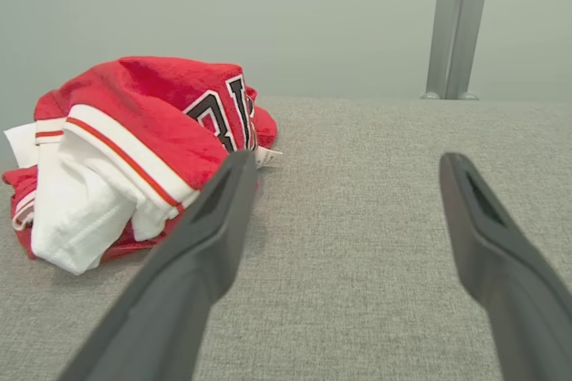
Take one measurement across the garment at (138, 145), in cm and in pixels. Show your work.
Physical size ≈ 16.0 cm
Edges: (13, 222), (244, 81)
Size in the image = √((244 − 13)² + (222 − 81)²) = 271 px
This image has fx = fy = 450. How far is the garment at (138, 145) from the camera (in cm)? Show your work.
Depth = focal length × physical size / size in the image = 450 × 16.0 / 271 = 26.6 cm
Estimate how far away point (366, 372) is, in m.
0.207
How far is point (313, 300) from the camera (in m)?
0.240
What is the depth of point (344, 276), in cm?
25.2
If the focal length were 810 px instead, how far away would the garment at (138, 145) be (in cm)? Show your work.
Depth = focal length × physical size / size in the image = 810 × 16.0 / 271 = 47.8 cm
